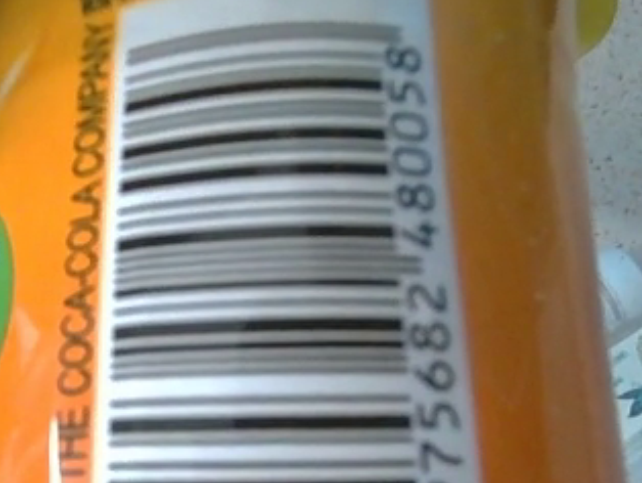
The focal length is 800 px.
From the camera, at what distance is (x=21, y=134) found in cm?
6.1

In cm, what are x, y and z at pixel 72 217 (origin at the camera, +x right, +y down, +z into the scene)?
(-1.8, -0.2, 5.7)

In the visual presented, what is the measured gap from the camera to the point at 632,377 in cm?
26.6

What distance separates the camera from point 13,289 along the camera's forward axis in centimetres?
5.8

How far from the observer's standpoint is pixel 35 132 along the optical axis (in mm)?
61

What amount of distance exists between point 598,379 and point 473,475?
15 mm

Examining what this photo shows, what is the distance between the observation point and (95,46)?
0.200ft

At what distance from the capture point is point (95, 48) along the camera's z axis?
0.061 m

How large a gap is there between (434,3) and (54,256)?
0.109 feet

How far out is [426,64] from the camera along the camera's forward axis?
0.060 metres

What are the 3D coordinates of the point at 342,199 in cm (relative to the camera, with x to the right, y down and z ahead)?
(0.1, -0.3, 5.6)

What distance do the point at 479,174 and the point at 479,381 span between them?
0.015 meters

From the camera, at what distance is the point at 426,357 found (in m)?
0.054

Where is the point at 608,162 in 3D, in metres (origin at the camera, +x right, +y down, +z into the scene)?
(0.139, -0.037, 0.415)

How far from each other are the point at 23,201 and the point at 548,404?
0.134 feet

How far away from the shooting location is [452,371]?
5.4 centimetres
